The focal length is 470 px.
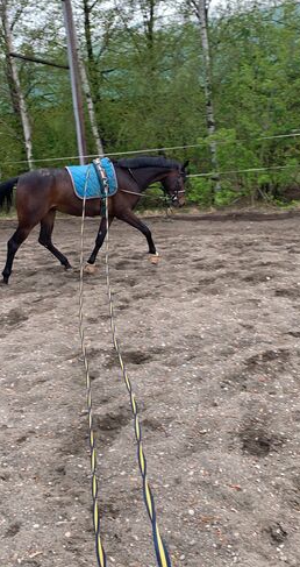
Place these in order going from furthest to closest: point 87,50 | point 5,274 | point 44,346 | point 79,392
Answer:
point 87,50 > point 5,274 > point 44,346 > point 79,392

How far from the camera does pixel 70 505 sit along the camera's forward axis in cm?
254

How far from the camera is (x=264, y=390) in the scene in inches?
135

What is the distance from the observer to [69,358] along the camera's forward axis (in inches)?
163

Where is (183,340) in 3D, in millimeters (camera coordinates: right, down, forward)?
(301, 515, 4285)

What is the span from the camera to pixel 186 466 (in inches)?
109

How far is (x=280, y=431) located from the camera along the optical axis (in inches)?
118

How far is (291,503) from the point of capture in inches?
97.2

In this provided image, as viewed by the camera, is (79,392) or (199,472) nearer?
(199,472)

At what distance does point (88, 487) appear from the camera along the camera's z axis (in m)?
2.67

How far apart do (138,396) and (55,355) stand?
106 cm

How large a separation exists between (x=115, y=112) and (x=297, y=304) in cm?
893

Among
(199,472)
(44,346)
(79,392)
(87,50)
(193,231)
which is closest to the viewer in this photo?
(199,472)

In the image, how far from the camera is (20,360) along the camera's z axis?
4.12m

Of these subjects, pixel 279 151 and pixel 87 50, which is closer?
pixel 279 151

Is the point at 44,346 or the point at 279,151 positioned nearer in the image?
the point at 44,346

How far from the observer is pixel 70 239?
861 centimetres

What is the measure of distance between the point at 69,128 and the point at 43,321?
8650 mm

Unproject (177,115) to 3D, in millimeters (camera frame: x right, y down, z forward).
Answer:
(659, -4040, 11016)

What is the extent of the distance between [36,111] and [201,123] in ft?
15.8

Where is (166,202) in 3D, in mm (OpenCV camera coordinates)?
(257, -1244, 7035)

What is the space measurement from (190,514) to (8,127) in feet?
40.2

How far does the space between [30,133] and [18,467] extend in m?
11.3
